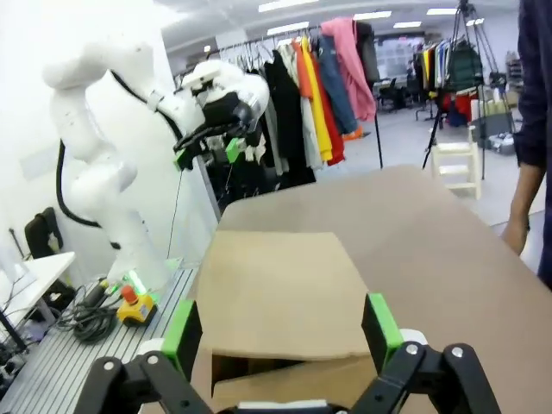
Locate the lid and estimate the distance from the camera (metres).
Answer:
(280,289), 0.368 metres

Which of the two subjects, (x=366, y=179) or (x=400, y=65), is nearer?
(x=366, y=179)

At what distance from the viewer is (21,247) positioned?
6.059ft

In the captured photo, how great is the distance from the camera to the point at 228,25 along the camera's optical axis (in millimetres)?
4982

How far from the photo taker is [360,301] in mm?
324

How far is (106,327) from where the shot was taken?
720mm

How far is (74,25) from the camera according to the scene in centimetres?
120.8

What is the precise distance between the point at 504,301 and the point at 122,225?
33.13 inches

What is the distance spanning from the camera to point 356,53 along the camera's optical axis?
1738mm

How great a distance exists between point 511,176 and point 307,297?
127.26 inches

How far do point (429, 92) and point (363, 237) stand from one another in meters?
4.94

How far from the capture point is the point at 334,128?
5.933 ft

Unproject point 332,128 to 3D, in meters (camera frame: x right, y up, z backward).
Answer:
(0.334, 0.508, -1.807)

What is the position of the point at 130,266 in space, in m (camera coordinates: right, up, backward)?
(-0.407, -0.148, -0.800)

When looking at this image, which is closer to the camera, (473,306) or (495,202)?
(473,306)

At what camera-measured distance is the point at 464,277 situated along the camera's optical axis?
1.357 feet

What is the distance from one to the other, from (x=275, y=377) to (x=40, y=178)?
7.227 ft

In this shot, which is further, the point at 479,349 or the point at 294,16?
the point at 294,16
